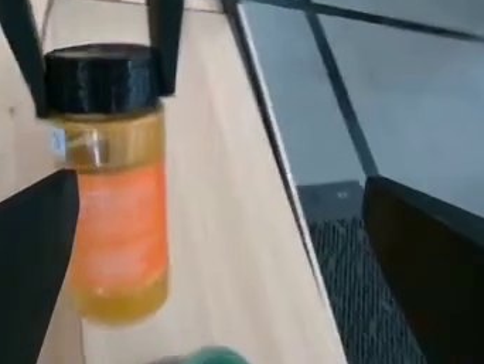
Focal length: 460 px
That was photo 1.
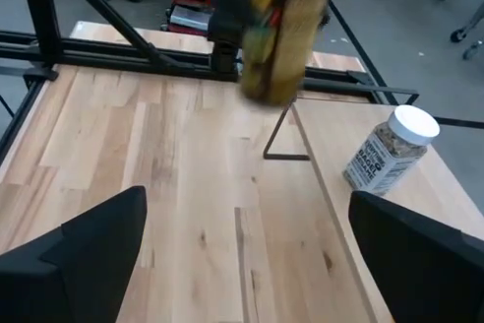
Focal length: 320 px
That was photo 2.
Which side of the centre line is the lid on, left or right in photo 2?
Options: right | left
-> right
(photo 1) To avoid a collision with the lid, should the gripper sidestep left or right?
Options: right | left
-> right
